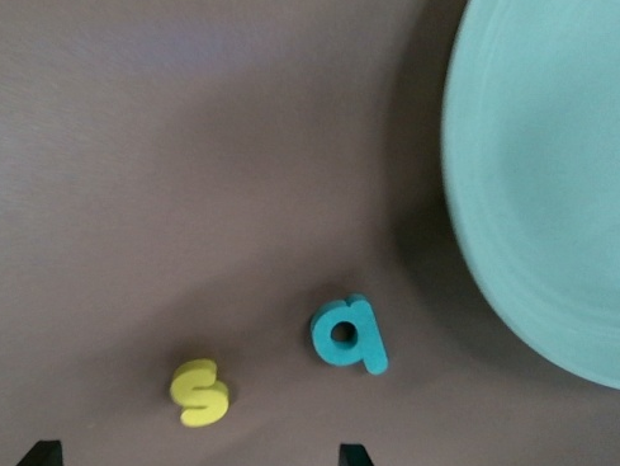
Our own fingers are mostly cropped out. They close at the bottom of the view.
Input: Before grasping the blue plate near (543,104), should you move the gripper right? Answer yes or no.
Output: yes
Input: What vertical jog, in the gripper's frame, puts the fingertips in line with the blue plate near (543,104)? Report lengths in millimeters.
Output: The gripper's vertical error to the blue plate near (543,104), expressed in its own frame, is 117 millimeters up.
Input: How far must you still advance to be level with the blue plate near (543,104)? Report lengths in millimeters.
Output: Along the tool axis, the blue plate near (543,104) sits beyond the tool tip by 14 millimeters.
